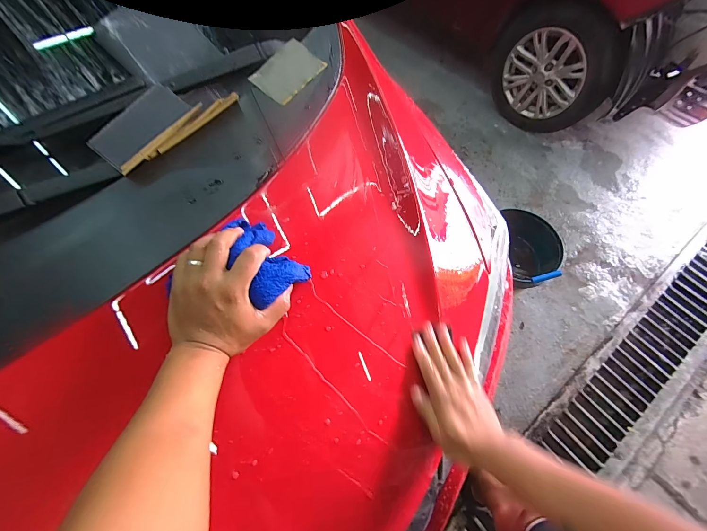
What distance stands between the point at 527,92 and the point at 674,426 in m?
1.724

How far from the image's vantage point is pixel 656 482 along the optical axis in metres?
1.023

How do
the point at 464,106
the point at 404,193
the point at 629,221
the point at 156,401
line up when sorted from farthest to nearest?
the point at 464,106 → the point at 629,221 → the point at 404,193 → the point at 156,401

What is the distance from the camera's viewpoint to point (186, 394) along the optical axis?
27.2 cm

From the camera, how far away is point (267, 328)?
1.183 ft

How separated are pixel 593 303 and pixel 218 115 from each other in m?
1.574

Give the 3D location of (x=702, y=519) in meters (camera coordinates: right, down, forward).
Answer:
(1.122, 0.815, 0.961)

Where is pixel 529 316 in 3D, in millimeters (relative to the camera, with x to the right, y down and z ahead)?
(768, 222, 1305)

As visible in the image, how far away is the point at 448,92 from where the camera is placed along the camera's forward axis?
6.807 feet

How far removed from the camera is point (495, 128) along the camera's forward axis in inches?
73.40

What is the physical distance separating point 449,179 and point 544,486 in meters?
0.468

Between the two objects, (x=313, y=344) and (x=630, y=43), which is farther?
(x=630, y=43)

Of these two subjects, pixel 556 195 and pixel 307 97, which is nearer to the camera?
pixel 307 97

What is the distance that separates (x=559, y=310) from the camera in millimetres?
1307

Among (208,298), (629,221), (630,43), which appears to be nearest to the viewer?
(208,298)

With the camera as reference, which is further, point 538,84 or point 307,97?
point 538,84

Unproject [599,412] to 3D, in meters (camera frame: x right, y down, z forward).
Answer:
(0.941, 0.563, 1.148)

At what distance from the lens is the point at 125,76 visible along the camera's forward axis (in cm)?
48.8

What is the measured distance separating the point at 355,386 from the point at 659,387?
1.465 m

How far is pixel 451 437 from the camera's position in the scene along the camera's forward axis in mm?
394

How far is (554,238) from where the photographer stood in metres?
1.089

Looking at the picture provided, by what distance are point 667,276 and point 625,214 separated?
366mm

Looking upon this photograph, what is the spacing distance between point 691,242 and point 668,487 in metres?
1.099
